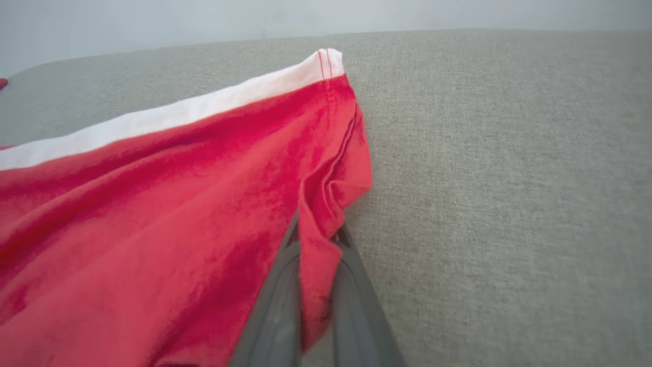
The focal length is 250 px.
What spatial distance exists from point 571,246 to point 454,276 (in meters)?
0.050

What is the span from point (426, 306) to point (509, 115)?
121 mm

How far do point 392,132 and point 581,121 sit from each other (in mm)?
103

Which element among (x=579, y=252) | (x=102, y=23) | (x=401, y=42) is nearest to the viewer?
(x=579, y=252)

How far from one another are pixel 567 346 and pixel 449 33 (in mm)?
233

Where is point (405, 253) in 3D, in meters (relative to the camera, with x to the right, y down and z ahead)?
(0.034, 0.022, 0.111)

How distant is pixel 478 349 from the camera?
0.089 m

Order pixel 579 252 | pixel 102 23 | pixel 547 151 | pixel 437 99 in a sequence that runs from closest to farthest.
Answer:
1. pixel 579 252
2. pixel 547 151
3. pixel 437 99
4. pixel 102 23

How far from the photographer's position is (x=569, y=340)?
3.34 inches

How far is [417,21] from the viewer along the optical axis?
342mm

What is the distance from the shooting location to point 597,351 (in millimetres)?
81

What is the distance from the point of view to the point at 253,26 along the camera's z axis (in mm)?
400

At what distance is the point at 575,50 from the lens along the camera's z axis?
0.169 metres

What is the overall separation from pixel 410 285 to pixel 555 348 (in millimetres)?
53

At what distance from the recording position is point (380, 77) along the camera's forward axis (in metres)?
0.184

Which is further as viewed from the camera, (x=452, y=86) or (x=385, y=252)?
(x=452, y=86)

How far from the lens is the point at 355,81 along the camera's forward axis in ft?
0.612

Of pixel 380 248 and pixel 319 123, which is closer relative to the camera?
pixel 380 248

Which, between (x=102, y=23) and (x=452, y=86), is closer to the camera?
(x=452, y=86)

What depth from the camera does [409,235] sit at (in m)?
0.115

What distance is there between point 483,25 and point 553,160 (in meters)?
0.314

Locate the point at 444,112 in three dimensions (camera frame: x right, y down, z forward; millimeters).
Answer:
(71, -56, 152)

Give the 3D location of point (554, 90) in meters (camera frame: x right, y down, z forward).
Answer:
(0.140, -0.069, 0.148)
